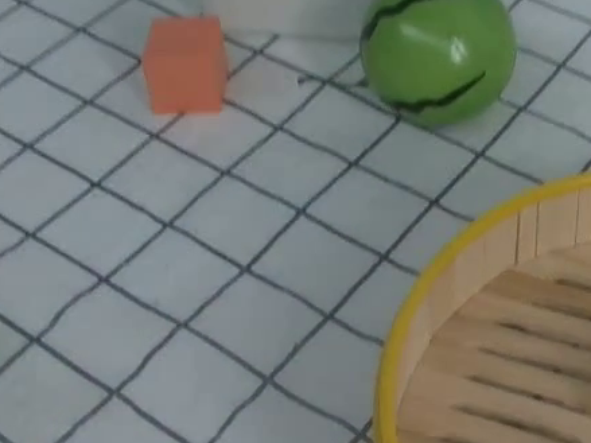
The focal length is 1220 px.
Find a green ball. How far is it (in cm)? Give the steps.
Pixel: (436, 30)
Edges: (363, 67), (511, 25)
Size in pixels = √((511 − 363)² + (67 − 25)²) = 154 px
Actual size ≈ 6.9 cm
Distance from the camera = focal length × actual size ÷ size in pixels = 1220 × 6.9 ÷ 154 = 54.7 cm
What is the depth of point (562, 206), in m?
0.47
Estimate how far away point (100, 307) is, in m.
0.47
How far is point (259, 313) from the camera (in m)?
0.47
